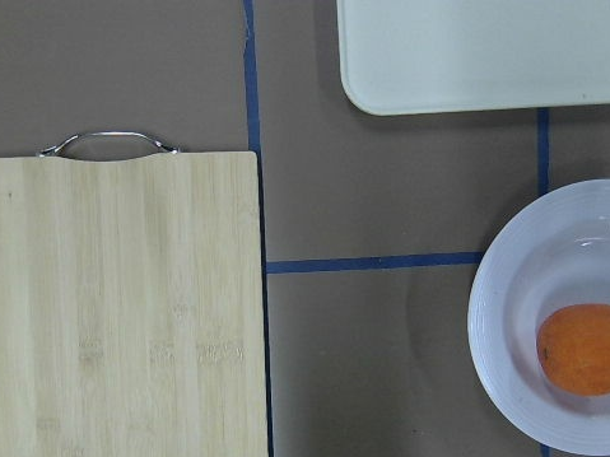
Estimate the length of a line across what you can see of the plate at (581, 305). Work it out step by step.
Physical size: about 22.0 cm
Opposite edges: (581, 182), (581, 453)
Size in pixels = 453 - 182 = 271 px
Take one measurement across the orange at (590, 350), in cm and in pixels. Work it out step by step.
Physical size: about 7.2 cm
Opposite edges: (590, 303), (590, 395)
Size in pixels = 395 - 303 = 92 px
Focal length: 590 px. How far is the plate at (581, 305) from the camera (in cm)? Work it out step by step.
Depth = focal length * physical size / size in pixels = 590 * 22.0 / 271 = 47.9 cm
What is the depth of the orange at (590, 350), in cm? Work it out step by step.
Depth = focal length * physical size / size in pixels = 590 * 7.2 / 92 = 46.2 cm
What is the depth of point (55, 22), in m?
0.475
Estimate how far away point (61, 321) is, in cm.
48.5
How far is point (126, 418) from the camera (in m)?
0.493
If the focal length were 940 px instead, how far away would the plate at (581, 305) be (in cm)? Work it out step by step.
Depth = focal length * physical size / size in pixels = 940 * 22.0 / 271 = 76.3 cm
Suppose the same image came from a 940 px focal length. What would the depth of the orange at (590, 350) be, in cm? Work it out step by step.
Depth = focal length * physical size / size in pixels = 940 * 7.2 / 92 = 73.6 cm
